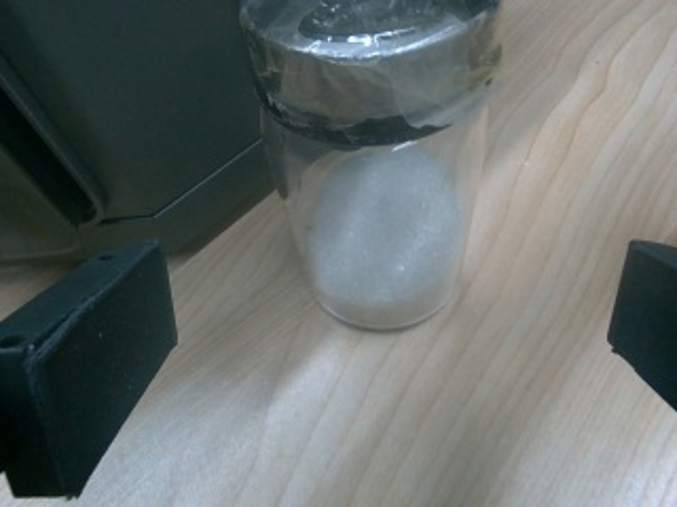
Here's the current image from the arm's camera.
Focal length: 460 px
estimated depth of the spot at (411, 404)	138 mm
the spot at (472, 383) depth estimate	140 mm
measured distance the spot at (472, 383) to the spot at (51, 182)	133 mm
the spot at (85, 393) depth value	66 mm
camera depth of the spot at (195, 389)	147 mm
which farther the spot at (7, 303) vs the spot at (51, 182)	The spot at (7, 303)
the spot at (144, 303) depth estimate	82 mm
